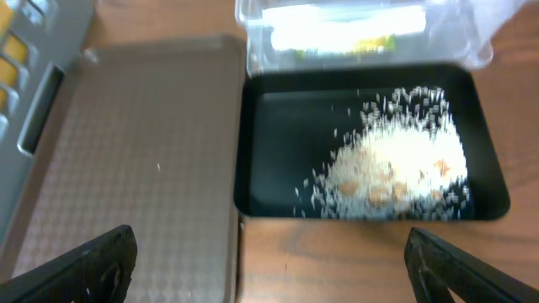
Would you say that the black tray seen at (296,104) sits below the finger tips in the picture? no
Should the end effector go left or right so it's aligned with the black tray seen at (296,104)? right
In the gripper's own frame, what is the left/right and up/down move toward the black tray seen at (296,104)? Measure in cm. 3.8 right; 2.7 down
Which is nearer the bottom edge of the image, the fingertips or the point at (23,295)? the point at (23,295)
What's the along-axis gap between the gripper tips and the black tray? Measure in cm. 29.2
